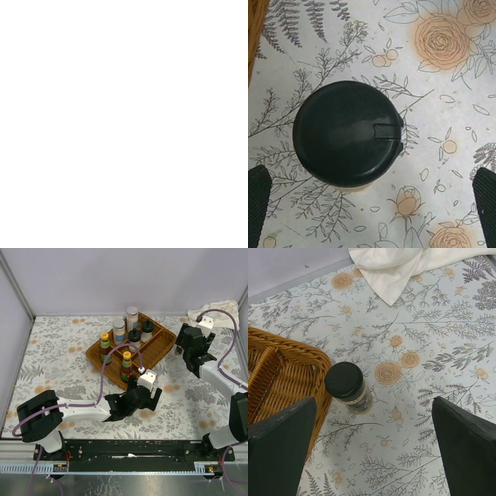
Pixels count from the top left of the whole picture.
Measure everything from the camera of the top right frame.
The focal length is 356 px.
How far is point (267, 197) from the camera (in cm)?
14.7
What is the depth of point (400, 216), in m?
0.229
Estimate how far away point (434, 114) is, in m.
0.244
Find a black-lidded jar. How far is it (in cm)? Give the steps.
Location: (346, 133)
Endpoints: (303, 103), (391, 165)
Size in the image = sqrt((391 - 303)^2 + (165 - 103)^2) = 108 px
Actual size ≈ 4.0 cm
Distance = focal length * actual size / size in the image = 356 * 4.0 / 108 = 13.2 cm
